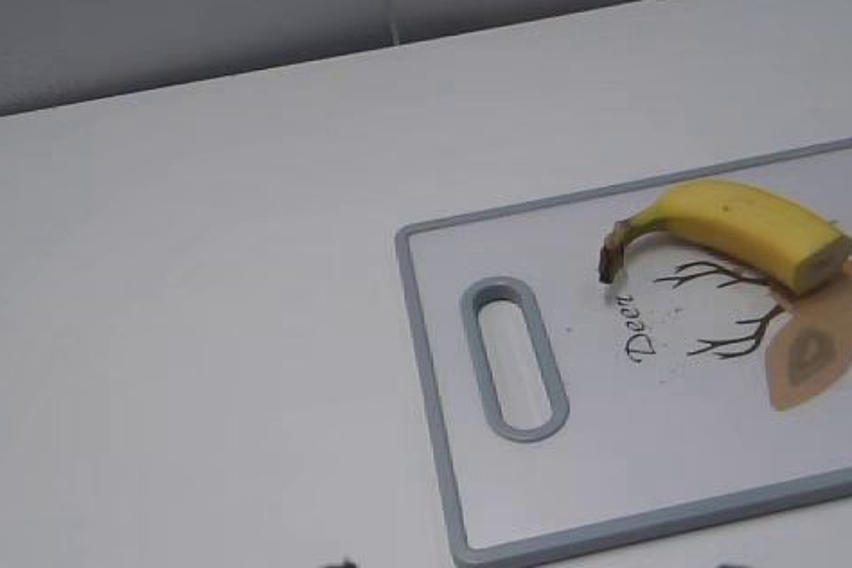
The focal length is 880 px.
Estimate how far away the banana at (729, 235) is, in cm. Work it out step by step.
True span ≈ 11.8 cm
Opposite edges: (614, 228), (851, 244)
Span in pixels = sqrt((851 - 614)^2 + (244 - 228)^2) = 238 px
Distance from the camera = focal length * true span / span in pixels = 880 * 11.8 / 238 = 43.6 cm
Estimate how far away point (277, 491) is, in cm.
40.8
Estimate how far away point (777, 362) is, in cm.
42.7
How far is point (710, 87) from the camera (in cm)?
58.4
